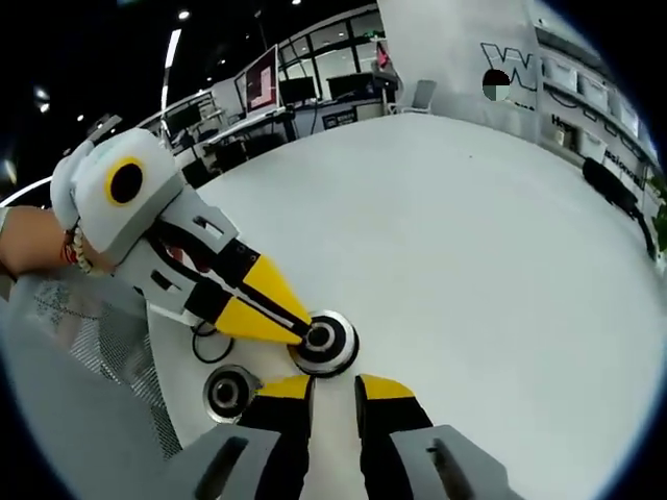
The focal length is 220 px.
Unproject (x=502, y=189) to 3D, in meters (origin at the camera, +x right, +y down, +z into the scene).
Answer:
(0.263, -0.124, 0.258)

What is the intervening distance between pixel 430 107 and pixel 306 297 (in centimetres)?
222.4

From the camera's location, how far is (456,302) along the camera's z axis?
0.15 m

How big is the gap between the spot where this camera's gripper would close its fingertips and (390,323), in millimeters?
47

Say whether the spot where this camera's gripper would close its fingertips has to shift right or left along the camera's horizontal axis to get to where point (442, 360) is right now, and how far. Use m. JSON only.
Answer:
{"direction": "right", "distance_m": 0.065}

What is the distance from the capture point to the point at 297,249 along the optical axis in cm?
21.7

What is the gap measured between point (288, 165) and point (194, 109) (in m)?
3.37

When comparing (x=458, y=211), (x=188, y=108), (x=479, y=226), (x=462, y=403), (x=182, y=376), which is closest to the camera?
(x=462, y=403)

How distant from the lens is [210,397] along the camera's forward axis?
0.10m

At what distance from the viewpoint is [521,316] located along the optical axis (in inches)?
4.97

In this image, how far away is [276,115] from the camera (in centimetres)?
53.7

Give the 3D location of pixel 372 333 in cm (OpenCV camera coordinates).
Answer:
(2.5, 4.5, 14.4)

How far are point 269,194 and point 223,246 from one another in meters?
0.23

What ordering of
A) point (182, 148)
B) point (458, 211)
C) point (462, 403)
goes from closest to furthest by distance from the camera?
point (462, 403) < point (458, 211) < point (182, 148)

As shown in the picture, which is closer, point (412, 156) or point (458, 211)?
point (458, 211)

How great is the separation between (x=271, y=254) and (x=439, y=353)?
0.18 metres

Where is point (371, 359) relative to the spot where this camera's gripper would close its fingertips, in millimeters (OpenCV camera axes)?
(19, -3, 6)

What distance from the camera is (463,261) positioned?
17.4 cm

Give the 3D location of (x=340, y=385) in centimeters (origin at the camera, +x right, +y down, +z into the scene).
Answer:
(0.3, 7.3, 12.2)

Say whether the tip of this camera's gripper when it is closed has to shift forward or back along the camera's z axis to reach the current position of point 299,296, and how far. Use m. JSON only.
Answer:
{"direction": "forward", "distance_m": 0.051}

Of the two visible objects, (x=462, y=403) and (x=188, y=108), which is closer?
(x=462, y=403)

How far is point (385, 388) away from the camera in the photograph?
85 mm

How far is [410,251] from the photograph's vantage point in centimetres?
19.2

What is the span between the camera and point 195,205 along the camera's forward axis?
124mm

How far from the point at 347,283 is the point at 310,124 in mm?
1985

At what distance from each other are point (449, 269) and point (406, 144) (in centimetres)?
39.2

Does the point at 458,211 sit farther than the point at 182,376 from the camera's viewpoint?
Yes
